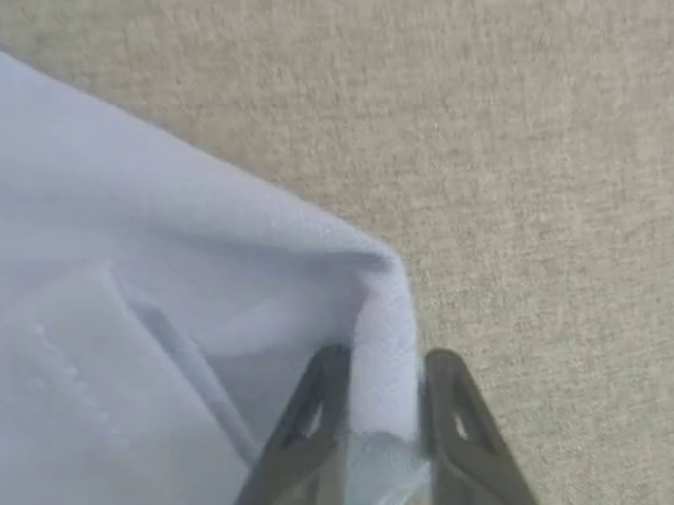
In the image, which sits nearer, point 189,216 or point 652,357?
point 189,216

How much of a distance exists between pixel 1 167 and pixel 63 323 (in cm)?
2.8

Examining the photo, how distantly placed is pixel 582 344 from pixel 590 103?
0.170 feet

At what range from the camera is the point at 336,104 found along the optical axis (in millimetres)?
117

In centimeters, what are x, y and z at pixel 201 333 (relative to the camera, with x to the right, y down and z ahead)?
(-2.5, 1.5, 11.3)

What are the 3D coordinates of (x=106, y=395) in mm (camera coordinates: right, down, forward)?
(-41, 26, 107)

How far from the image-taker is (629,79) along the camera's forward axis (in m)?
0.130

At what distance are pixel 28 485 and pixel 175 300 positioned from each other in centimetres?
4.2

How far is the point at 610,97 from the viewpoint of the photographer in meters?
0.129

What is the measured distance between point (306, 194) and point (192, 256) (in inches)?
0.95

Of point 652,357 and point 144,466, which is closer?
point 144,466

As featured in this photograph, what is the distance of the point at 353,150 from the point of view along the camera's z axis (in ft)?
0.386

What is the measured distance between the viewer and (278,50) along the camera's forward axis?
11.6 centimetres

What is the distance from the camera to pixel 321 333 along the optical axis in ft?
0.374

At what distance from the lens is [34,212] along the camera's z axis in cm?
10.7

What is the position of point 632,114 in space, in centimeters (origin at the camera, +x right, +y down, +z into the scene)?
(6.5, -3.0, 13.0)

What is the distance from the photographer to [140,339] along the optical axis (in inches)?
4.26

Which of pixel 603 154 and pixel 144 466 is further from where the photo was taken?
pixel 603 154

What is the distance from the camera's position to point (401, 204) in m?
0.119

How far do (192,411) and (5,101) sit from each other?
0.203ft
